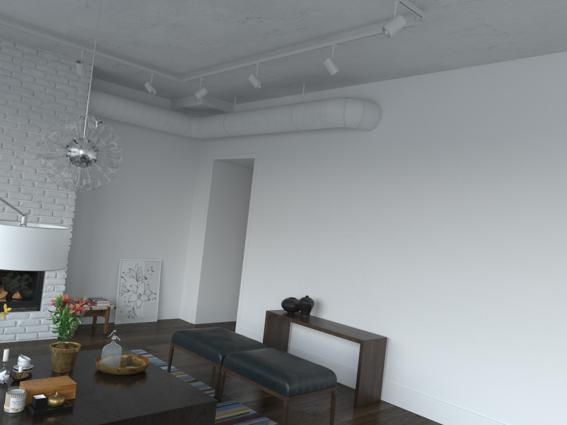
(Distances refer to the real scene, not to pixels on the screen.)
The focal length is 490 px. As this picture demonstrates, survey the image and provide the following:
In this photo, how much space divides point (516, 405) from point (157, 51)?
15.2 feet

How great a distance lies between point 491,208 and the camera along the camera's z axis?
4.22 meters

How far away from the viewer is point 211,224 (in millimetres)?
7310

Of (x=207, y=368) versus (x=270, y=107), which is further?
(x=270, y=107)

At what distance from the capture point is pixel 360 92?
17.7 feet

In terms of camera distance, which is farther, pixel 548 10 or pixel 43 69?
pixel 43 69

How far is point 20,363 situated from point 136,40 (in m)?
3.09

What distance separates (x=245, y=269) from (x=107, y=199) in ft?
6.85

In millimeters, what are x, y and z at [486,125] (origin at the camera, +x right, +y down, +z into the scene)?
(1791, -768, 4323)

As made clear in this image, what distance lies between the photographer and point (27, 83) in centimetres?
530

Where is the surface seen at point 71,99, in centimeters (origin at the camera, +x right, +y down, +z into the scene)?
(-244, -130, 564)

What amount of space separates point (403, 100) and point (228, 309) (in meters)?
4.28

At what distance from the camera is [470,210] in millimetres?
4354

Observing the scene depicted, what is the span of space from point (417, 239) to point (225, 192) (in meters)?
3.54

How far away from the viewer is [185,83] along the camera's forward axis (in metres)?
6.18

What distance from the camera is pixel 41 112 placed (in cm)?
541

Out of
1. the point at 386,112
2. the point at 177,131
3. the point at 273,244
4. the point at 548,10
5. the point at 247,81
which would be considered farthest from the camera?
the point at 177,131

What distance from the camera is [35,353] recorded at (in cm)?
504

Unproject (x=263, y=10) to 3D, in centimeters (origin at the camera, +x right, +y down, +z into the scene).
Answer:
(-15, -156, 378)

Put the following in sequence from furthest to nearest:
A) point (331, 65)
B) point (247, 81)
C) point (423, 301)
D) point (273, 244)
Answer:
point (273, 244) → point (247, 81) → point (423, 301) → point (331, 65)

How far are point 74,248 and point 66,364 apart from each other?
320 centimetres

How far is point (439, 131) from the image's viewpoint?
465cm

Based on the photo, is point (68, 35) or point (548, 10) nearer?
point (548, 10)
